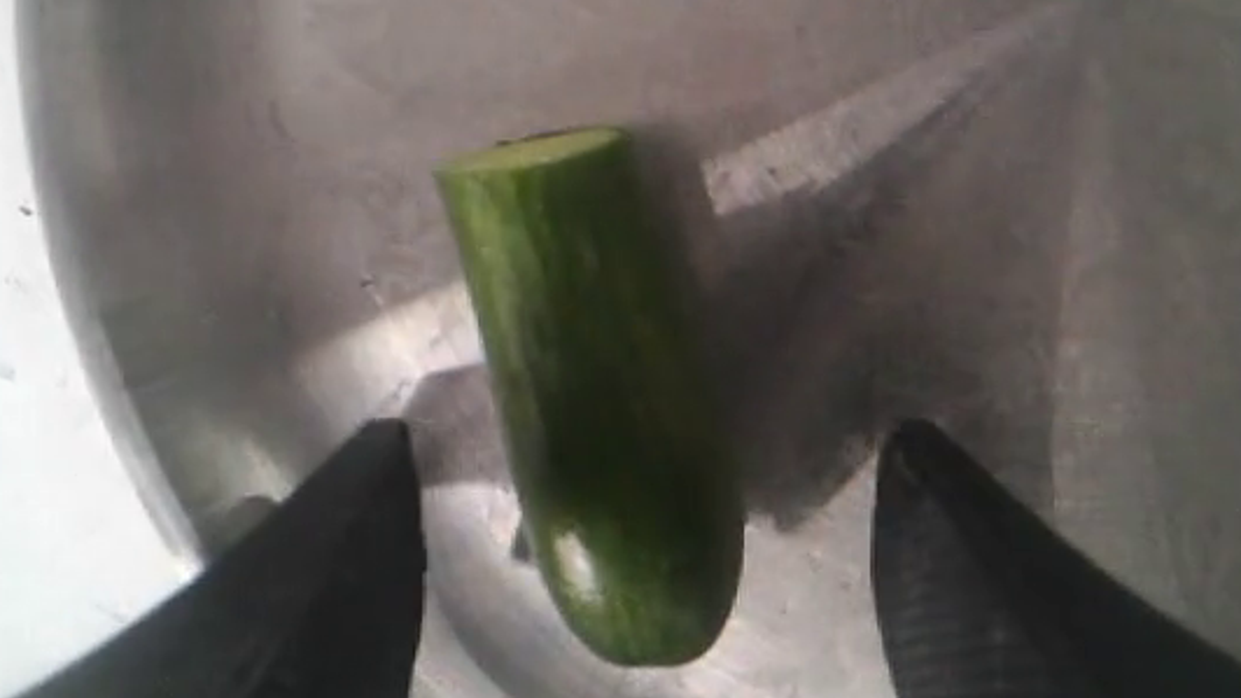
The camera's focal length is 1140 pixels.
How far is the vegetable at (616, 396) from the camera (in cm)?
12.6
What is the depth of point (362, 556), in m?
0.10
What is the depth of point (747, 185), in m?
0.15
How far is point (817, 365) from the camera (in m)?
0.14
